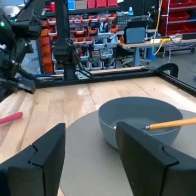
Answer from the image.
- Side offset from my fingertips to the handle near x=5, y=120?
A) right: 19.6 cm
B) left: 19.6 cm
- B)
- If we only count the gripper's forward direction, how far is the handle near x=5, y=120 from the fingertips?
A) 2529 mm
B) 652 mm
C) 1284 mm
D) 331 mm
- D)
